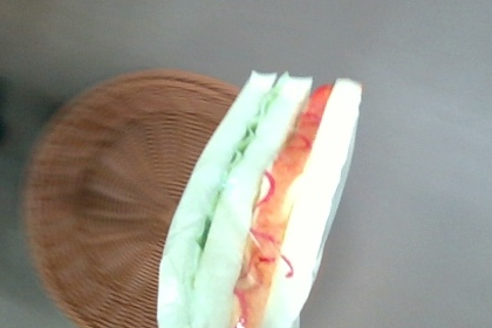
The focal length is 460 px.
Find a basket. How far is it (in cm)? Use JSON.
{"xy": [110, 214], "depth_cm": 48.8}
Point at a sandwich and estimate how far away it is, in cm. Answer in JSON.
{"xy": [252, 248], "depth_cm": 14.0}
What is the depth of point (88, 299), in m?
0.48
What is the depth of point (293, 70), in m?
0.46
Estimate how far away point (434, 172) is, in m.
0.46
